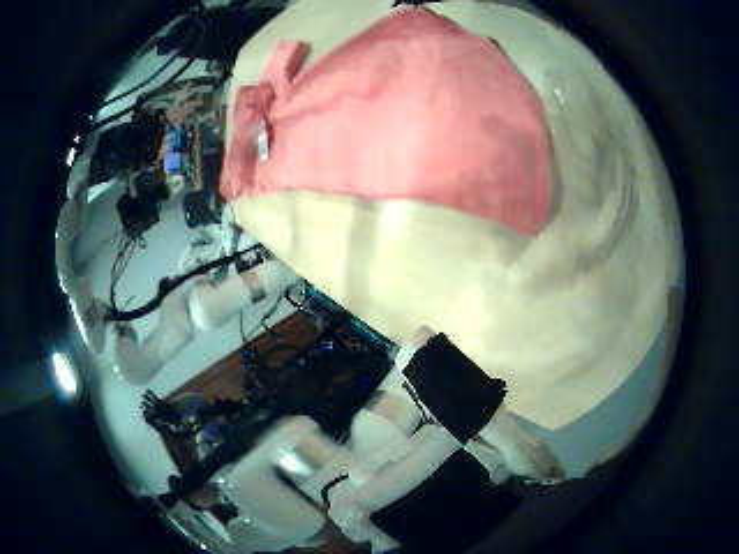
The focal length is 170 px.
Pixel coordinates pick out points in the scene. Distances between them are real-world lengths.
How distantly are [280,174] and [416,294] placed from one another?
31.6 cm

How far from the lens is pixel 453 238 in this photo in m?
0.179

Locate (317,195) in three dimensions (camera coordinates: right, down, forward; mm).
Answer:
(-81, -132, 278)

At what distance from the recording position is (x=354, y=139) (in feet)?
0.582

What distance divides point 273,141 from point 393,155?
0.252 m

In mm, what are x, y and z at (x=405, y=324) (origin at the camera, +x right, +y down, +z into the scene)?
(67, 86, 277)

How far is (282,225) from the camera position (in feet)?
1.267

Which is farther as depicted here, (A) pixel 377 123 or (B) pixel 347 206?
(B) pixel 347 206

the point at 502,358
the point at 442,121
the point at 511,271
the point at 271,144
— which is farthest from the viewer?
the point at 271,144

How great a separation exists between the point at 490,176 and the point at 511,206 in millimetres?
32

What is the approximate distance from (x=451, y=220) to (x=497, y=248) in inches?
2.25

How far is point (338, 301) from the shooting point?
370mm

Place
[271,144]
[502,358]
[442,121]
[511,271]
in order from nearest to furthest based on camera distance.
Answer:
[442,121]
[511,271]
[502,358]
[271,144]

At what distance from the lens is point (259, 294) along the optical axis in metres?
0.431

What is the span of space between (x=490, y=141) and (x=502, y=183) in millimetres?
37

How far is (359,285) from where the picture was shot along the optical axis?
307mm

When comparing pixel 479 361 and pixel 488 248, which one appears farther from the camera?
pixel 479 361

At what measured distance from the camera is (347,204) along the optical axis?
24.9 centimetres

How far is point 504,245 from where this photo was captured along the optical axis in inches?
5.75

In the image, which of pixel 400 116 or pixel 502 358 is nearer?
pixel 400 116

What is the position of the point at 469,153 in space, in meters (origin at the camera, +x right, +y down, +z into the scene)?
(0.091, -0.103, 0.117)

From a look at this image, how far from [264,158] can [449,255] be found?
1.205 feet

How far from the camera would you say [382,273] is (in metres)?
0.263
